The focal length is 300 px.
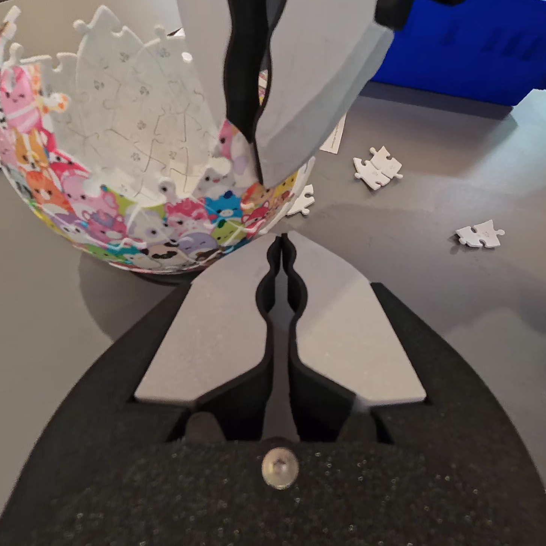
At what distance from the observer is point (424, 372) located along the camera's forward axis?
6.8cm

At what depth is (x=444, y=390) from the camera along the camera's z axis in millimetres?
65

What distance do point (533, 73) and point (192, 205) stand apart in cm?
43.4

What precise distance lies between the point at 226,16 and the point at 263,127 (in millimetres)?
30

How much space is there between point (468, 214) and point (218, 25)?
25.1cm

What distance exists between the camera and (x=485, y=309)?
20.6cm

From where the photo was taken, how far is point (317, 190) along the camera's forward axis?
0.242 metres

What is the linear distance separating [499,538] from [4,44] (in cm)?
16.9

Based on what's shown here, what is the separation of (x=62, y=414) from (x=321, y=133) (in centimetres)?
9.0

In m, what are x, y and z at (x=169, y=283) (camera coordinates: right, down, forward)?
(-0.062, 0.006, 0.187)

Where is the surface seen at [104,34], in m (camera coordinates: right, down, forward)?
(-0.083, -0.119, 0.147)

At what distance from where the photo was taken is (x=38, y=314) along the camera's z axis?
16.9 cm

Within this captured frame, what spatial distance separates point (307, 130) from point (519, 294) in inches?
8.82

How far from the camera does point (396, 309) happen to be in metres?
0.085

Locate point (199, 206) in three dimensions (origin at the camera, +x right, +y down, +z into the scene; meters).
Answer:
(-0.025, -0.023, 0.102)

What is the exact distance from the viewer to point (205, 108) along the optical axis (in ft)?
0.615

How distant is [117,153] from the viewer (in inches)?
6.87

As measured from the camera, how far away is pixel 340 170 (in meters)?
0.258
